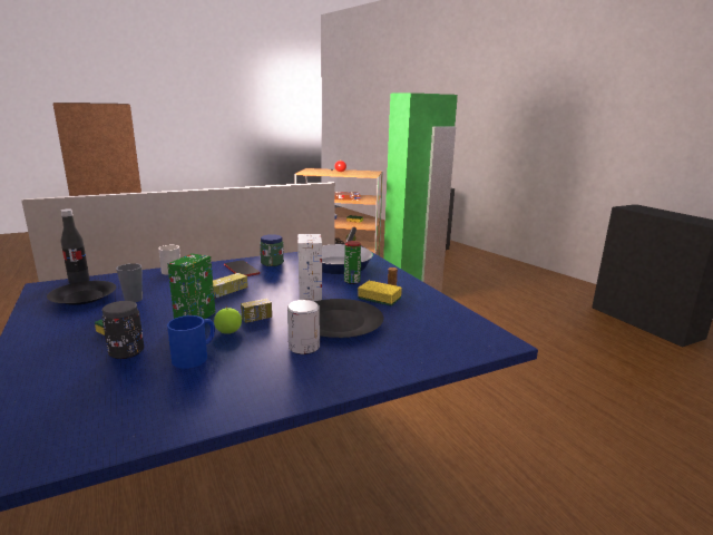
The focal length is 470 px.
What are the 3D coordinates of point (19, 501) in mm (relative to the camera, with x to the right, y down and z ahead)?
(-504, 349, 699)

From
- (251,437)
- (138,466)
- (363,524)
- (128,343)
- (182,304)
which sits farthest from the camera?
(363,524)

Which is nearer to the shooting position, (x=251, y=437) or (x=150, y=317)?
(x=251, y=437)

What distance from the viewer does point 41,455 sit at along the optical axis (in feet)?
2.505

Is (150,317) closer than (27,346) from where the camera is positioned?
No

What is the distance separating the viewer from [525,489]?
5.821 ft

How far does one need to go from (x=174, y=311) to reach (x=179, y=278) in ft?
0.335

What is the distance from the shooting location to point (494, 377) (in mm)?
2514

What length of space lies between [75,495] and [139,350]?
1.047m

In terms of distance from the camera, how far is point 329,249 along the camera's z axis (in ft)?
5.854

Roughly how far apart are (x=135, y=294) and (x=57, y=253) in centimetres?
62.7

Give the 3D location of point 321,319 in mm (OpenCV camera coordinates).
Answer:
(-95, 140, 1261)

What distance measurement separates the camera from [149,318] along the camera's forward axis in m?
1.254

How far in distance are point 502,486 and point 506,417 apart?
446 millimetres

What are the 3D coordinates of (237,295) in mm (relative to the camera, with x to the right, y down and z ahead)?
(-359, 86, 1412)

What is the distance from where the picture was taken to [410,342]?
1155mm

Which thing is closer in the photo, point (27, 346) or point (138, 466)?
point (138, 466)

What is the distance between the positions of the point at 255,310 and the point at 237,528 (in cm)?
85.6

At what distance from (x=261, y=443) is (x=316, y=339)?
1.112 meters

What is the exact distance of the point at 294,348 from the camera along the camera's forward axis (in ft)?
3.554

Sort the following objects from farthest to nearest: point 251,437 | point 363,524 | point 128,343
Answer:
point 363,524 > point 128,343 > point 251,437

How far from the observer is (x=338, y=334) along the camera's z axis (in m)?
1.158

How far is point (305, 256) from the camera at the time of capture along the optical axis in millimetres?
1319
